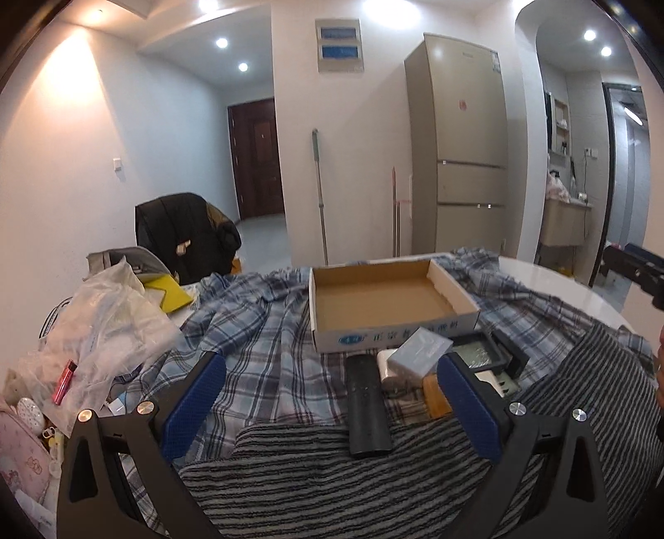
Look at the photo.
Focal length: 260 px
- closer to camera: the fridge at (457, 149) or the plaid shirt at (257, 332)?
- The plaid shirt
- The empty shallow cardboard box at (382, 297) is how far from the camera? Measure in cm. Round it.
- 44 cm
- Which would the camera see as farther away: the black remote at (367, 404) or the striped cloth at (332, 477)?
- The black remote
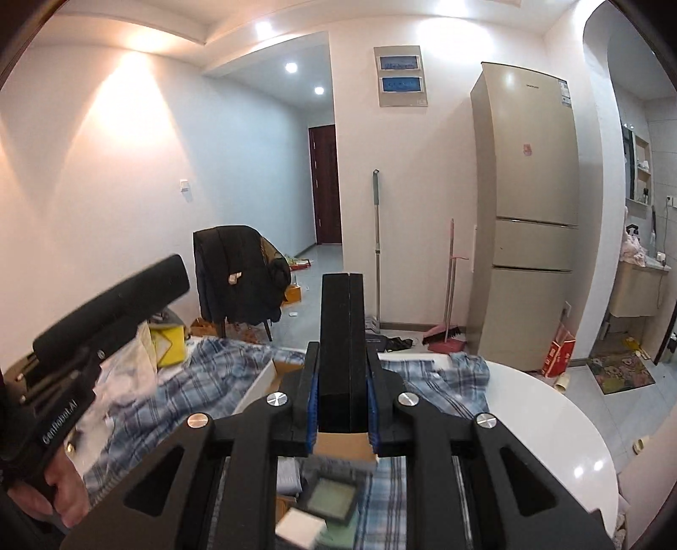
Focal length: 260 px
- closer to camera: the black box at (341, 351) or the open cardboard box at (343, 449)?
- The black box
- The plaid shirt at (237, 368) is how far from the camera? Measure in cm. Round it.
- 52 cm
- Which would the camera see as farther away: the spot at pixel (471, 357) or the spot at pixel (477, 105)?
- The spot at pixel (477, 105)
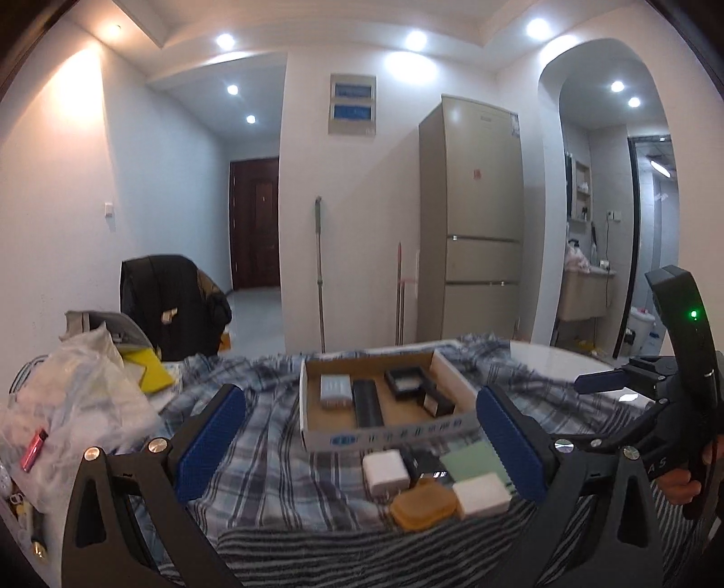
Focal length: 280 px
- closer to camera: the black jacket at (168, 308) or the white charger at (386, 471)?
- The white charger
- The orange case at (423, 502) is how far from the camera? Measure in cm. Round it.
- 20 cm
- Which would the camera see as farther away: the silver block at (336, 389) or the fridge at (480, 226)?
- The fridge
